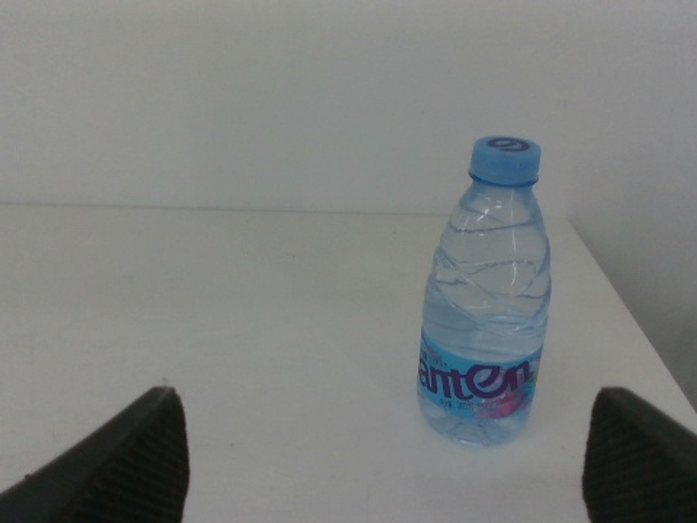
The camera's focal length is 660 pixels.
the spot at pixel (449, 294) range from camera: 33.4 cm
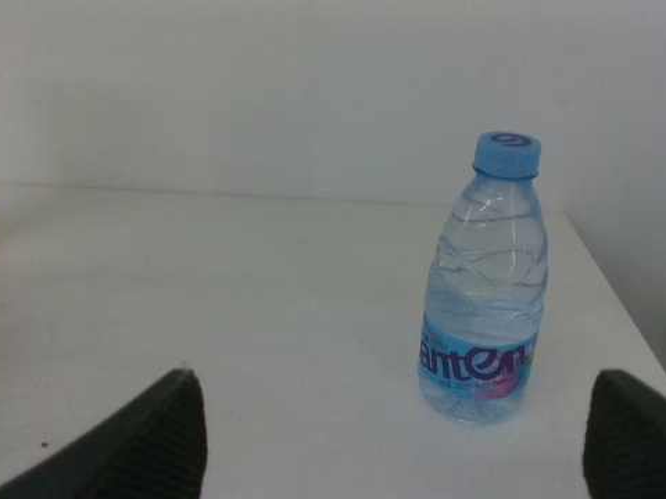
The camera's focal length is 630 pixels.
the spot at pixel (303, 404) range from camera: 38.3 cm
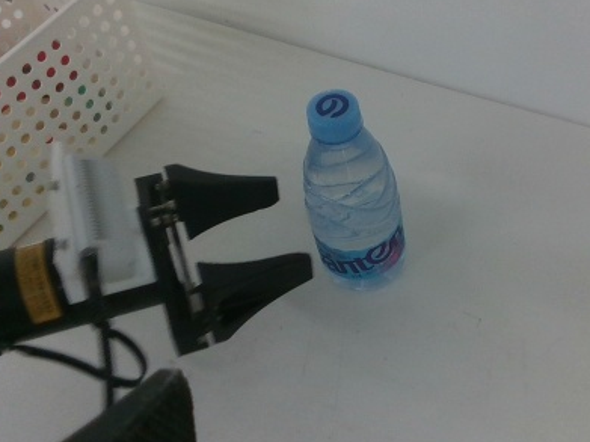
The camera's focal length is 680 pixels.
the spot at pixel (368, 272) range from camera: 49.5 cm
